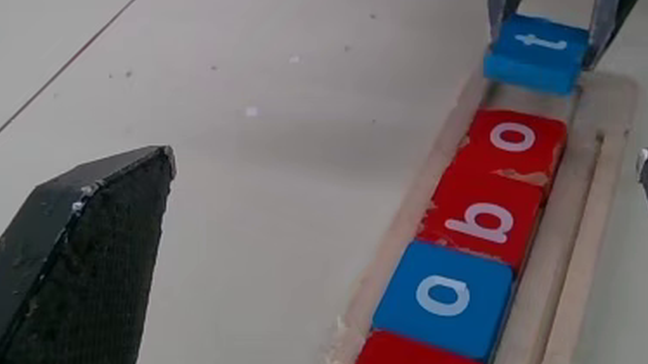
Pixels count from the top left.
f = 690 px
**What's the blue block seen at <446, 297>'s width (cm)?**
roughly 3 cm

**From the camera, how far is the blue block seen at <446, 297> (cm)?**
It's about 19 cm away.

